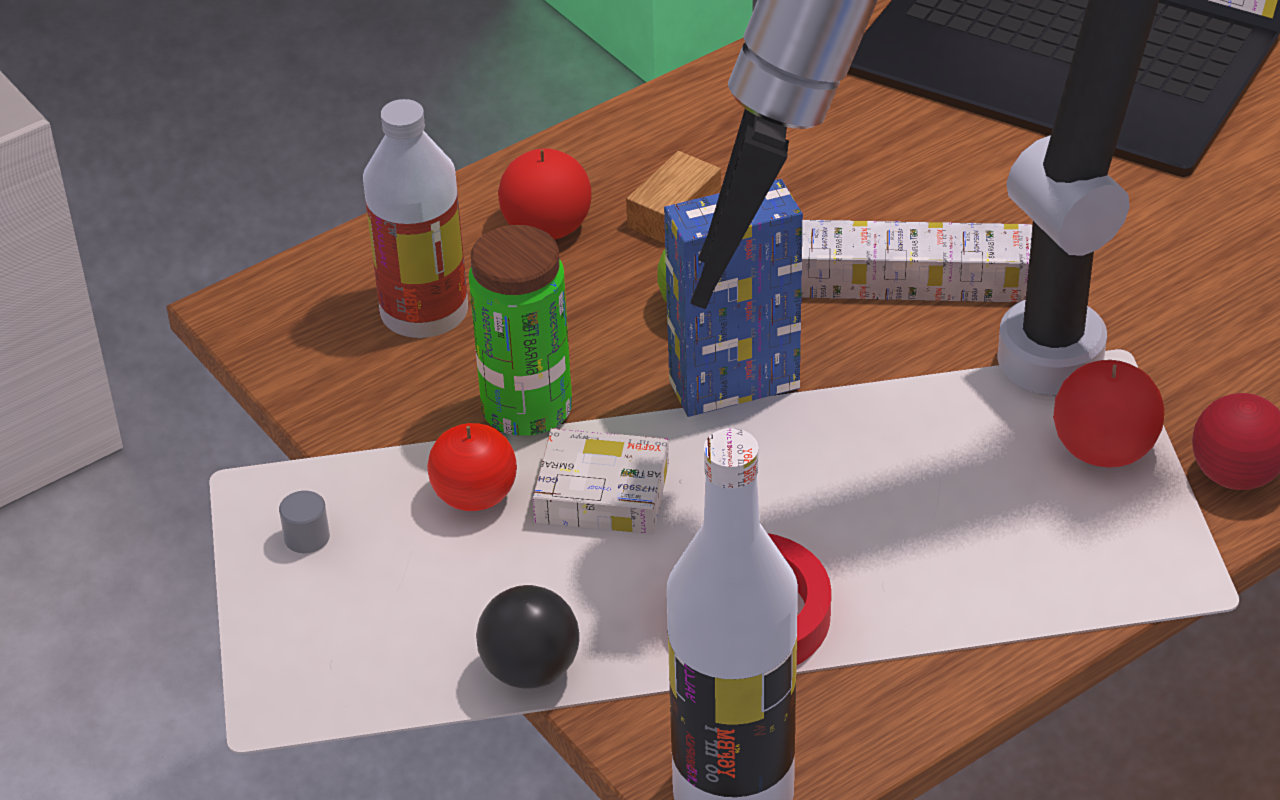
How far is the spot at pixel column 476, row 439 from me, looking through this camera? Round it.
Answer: 1.8 m
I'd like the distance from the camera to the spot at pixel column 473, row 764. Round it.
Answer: 2.6 m
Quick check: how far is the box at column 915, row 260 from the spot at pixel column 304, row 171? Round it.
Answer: 1.4 m
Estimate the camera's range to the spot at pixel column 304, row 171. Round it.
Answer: 3.2 m
